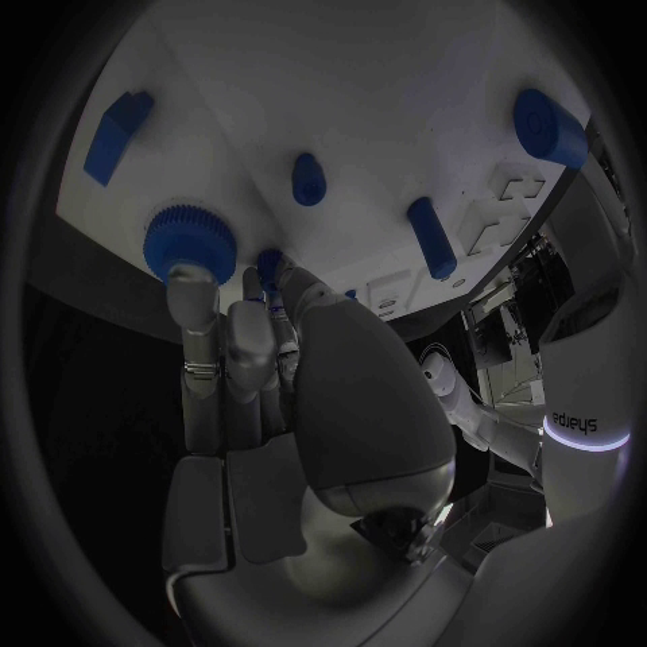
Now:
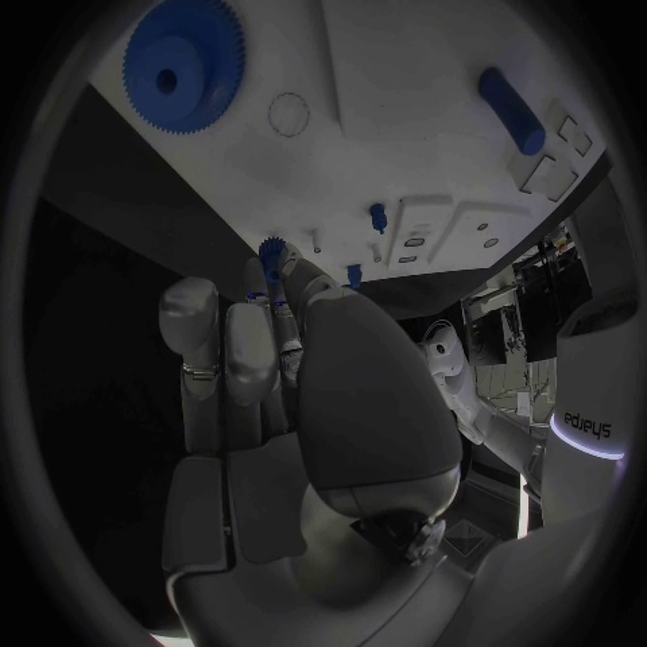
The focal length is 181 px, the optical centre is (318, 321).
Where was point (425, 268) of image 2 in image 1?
[405, 312]
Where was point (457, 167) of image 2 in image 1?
[409, 254]
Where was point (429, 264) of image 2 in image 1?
[407, 309]
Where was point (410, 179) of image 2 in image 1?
[371, 273]
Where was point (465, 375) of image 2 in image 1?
[460, 390]
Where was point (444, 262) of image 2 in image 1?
[420, 304]
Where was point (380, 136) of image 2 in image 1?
[338, 267]
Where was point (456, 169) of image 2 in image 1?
[408, 255]
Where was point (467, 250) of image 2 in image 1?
[438, 293]
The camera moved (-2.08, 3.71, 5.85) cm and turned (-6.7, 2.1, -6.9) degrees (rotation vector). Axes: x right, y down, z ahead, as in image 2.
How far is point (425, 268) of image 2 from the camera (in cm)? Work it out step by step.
In image 1: (405, 312)
Lens distortion: too large to triangulate
Estimated depth: about 26.2 cm
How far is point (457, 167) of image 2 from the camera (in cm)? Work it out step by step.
In image 1: (409, 254)
Lens distortion: too large to triangulate
Estimated depth: about 9.9 cm
